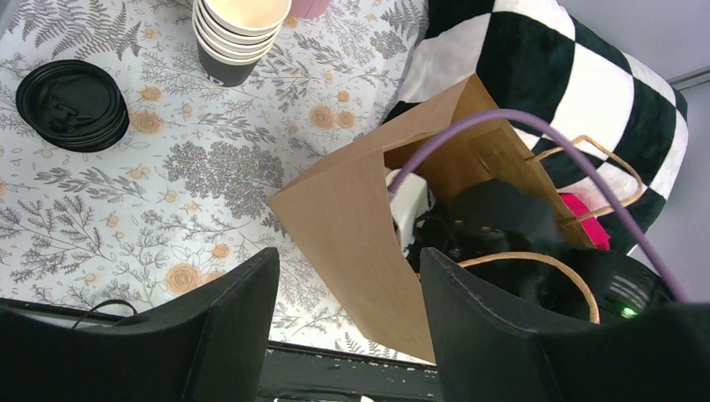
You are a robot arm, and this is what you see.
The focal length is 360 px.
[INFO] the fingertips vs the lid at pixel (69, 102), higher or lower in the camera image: lower
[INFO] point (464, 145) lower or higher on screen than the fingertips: higher
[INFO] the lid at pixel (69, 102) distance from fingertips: 41.0 centimeters
